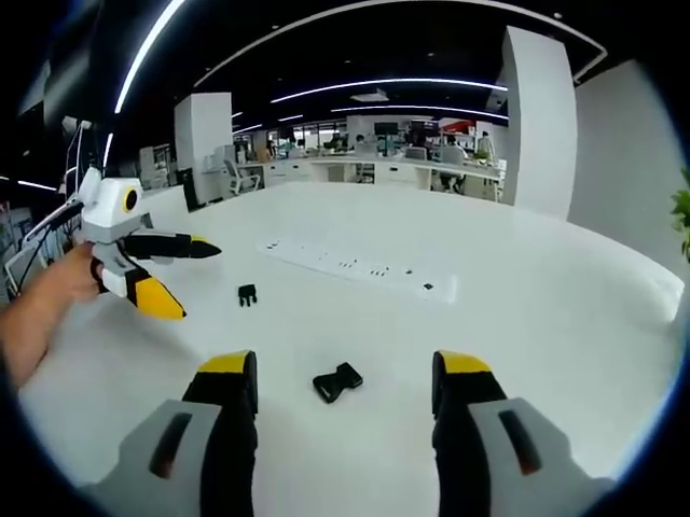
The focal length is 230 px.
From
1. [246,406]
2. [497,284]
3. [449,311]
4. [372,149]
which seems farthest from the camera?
[372,149]

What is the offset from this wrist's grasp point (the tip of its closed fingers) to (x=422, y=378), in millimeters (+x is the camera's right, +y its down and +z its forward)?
(41, 26, 3)

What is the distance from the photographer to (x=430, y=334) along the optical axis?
166mm

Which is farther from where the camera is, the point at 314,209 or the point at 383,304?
the point at 314,209

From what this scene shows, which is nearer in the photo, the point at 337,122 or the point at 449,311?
the point at 449,311

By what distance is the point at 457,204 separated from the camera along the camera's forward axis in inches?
21.39

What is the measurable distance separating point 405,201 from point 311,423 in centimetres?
53.3

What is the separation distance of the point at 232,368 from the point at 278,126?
5694mm

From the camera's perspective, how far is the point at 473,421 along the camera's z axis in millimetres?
49

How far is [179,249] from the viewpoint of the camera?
0.24 meters

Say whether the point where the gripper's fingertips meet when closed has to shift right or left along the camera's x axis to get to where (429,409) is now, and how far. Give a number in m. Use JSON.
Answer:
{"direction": "right", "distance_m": 0.041}

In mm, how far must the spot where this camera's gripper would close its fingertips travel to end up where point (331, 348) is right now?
41

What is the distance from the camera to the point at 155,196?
4.463 ft

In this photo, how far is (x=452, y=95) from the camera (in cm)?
353.8

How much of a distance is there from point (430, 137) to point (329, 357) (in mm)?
4108

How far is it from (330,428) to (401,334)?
0.09 metres

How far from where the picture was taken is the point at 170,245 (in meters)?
0.23

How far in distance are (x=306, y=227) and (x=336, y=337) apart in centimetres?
26.1

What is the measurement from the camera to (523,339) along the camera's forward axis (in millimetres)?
141

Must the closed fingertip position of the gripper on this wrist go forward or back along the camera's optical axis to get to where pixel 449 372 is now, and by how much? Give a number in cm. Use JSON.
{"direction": "back", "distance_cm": 4.6}

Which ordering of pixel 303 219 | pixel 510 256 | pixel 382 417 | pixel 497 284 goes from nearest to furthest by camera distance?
pixel 382 417
pixel 497 284
pixel 510 256
pixel 303 219

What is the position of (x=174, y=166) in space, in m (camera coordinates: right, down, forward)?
(-3.776, -2.038, 3.699)

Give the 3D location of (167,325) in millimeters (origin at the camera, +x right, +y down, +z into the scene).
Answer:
(-178, 69, 171)

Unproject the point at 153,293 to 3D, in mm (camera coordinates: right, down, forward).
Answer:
(-149, 28, 129)

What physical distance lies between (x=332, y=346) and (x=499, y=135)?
583.6cm

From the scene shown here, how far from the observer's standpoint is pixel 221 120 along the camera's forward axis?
341.1 cm

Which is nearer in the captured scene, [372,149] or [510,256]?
[510,256]
